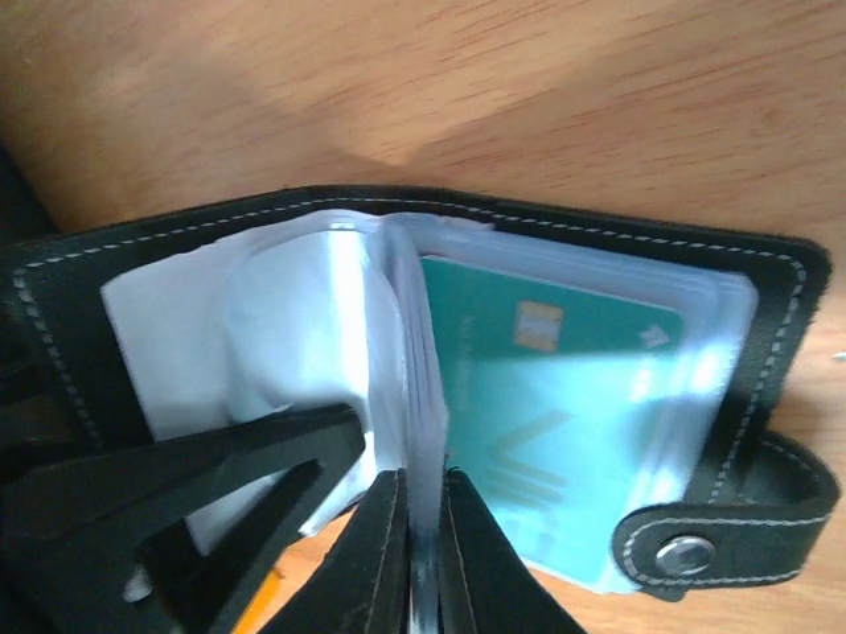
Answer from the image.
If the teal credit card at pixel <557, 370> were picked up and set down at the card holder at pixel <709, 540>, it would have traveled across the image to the right.
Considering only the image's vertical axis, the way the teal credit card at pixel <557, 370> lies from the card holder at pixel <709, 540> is up.
